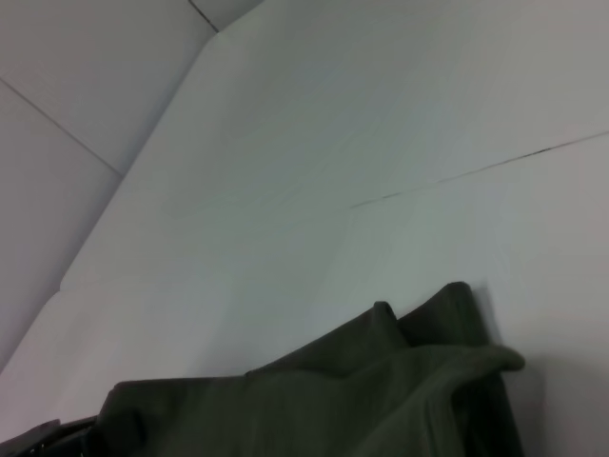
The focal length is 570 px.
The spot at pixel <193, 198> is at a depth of 0.701 meters.
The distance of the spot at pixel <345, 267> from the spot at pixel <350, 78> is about 0.273 meters.
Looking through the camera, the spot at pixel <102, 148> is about 0.965 meters away.
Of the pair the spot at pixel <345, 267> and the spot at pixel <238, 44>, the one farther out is the spot at pixel <238, 44>.
